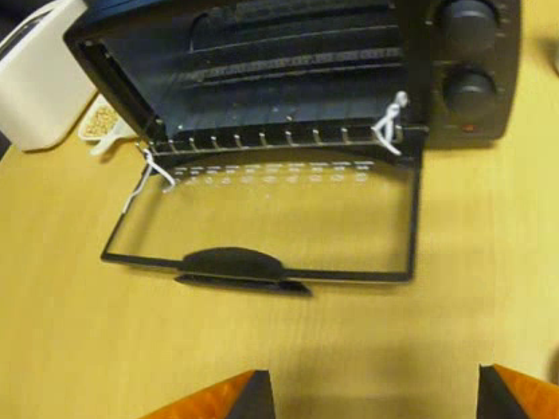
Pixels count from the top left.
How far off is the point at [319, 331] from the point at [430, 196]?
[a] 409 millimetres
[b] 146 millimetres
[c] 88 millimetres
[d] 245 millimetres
[b]
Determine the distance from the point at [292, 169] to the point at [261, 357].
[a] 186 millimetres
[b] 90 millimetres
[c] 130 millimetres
[a]
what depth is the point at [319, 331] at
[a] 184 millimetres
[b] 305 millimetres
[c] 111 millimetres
[b]
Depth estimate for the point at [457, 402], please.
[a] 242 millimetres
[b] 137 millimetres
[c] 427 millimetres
[a]
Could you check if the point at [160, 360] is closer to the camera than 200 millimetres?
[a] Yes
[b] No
[b]
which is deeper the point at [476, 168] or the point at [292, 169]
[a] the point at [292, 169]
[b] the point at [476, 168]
[a]
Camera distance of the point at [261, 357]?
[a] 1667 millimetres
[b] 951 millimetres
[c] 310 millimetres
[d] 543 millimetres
[c]
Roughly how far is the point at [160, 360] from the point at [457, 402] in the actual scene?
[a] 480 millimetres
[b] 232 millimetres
[b]
